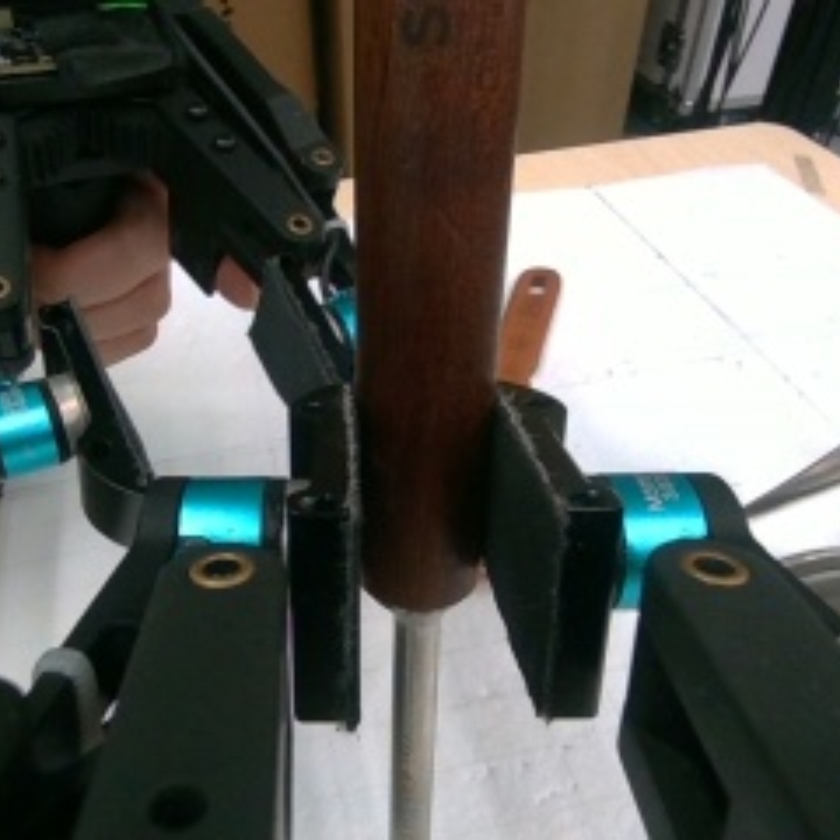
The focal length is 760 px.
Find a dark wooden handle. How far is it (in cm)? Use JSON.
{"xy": [439, 47], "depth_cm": 7.6}
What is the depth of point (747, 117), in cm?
195.5
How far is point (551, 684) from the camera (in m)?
0.08
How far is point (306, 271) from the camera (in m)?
0.16
